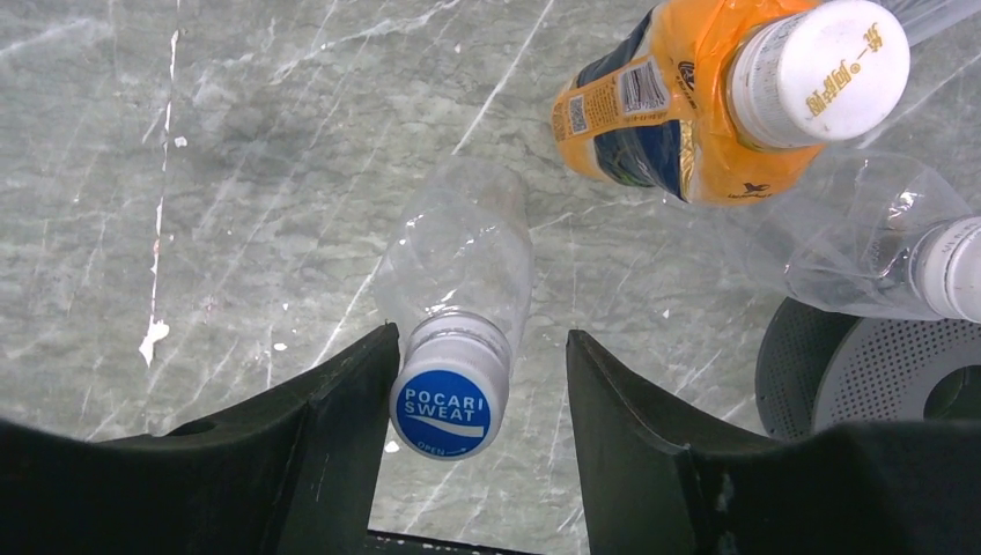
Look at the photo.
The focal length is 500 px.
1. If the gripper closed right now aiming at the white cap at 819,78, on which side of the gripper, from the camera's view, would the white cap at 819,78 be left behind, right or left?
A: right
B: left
A
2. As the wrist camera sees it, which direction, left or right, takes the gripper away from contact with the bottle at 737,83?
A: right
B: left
B
